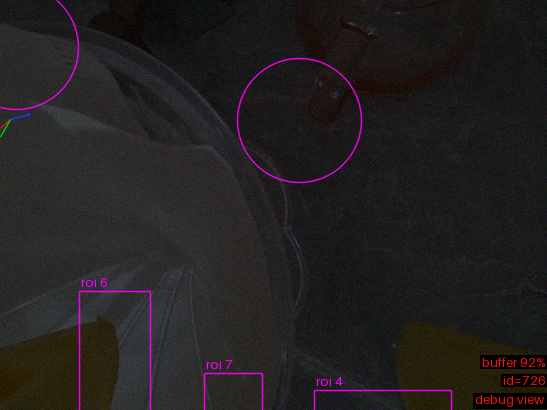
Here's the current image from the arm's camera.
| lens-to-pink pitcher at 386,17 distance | 16 cm |
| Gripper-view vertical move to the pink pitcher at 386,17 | up |
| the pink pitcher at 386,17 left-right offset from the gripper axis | right 5 cm |
